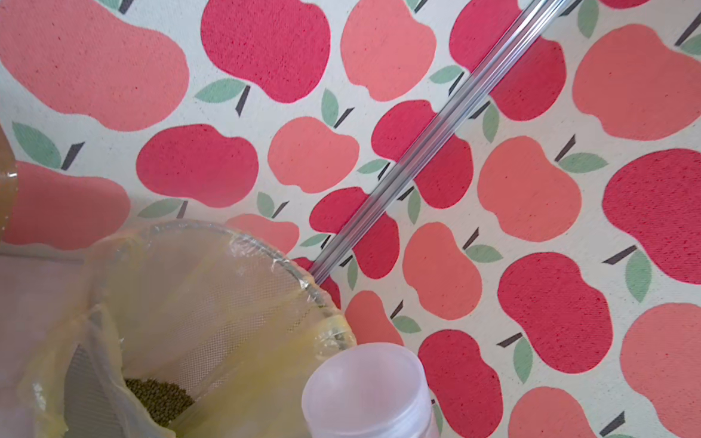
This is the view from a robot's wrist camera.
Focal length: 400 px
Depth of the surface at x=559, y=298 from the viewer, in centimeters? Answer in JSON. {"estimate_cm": 62.1}
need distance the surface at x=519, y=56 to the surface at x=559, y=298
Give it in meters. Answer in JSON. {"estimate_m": 0.407}
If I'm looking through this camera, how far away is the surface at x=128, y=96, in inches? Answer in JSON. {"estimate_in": 20.0}
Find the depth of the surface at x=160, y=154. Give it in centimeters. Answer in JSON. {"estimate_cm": 57.6}
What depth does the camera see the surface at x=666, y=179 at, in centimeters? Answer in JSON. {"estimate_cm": 56.6}
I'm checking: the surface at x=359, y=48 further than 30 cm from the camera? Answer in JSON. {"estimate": true}
